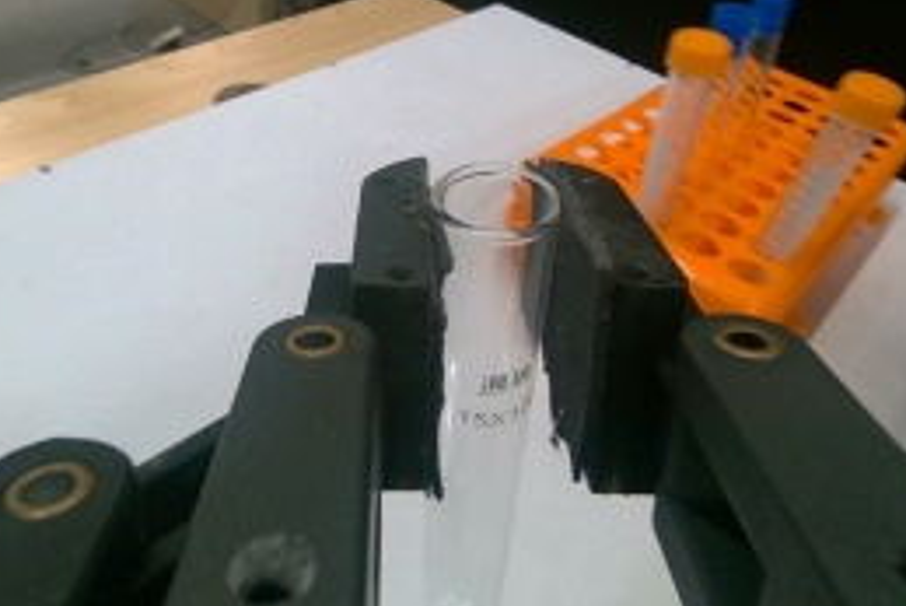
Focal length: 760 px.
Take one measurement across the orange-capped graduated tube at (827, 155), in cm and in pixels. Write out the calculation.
Actual size ≈ 8.2 cm
Edges: (759, 251), (883, 77)
Size in pixels = √((883 - 759)² + (251 - 77)²) = 214 px
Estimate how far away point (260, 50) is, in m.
0.55
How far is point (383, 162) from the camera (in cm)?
42.0
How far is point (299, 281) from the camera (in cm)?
33.4
